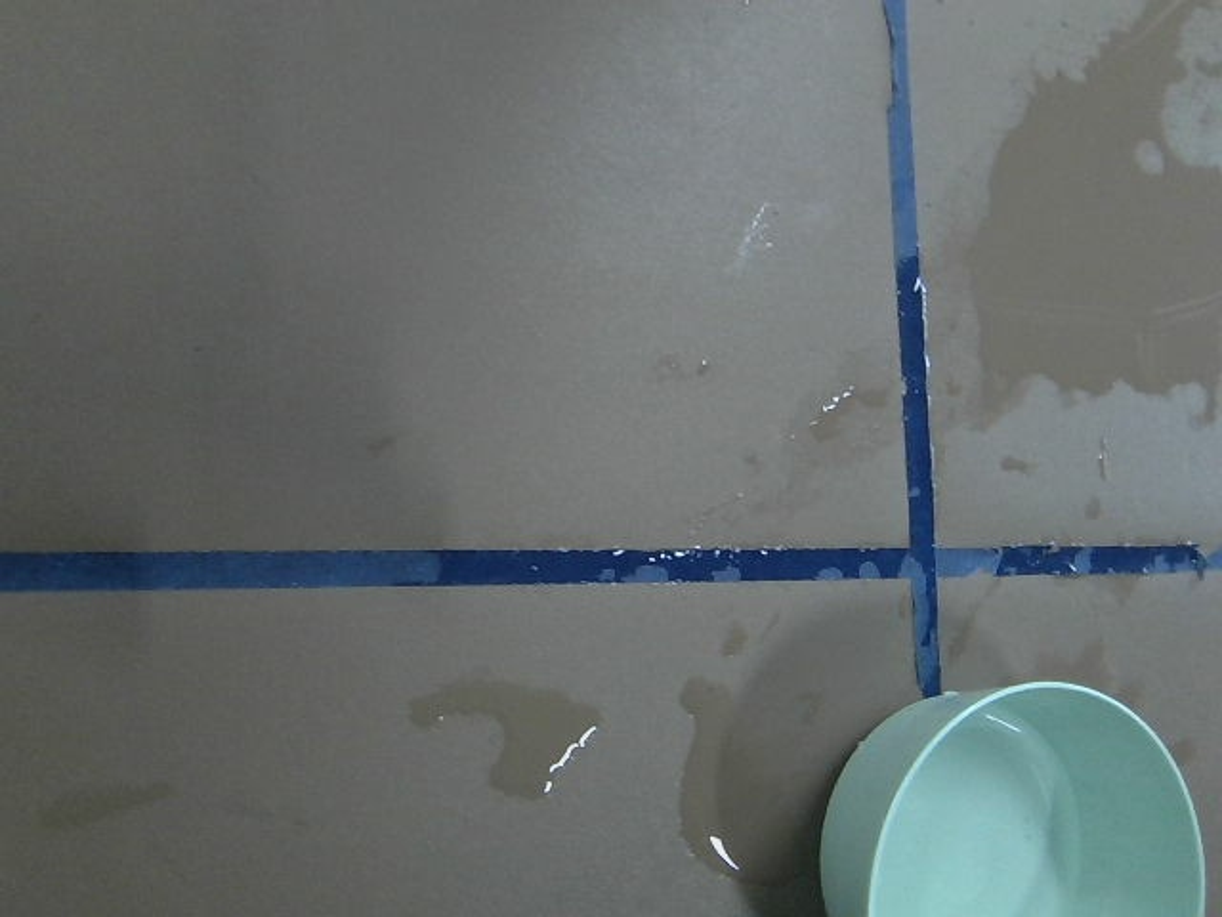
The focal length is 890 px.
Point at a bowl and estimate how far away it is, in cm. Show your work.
Pixel: (1012, 803)
Opposite edges: (829, 799), (1192, 799)
Span in pixels = 1192 - 829 = 363 px
True span ≈ 11.0 cm
Depth = focal length × true span / span in pixels = 890 × 11.0 / 363 = 27.0 cm
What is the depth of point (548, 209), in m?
0.27
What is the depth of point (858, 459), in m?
0.29
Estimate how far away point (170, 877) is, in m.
0.22
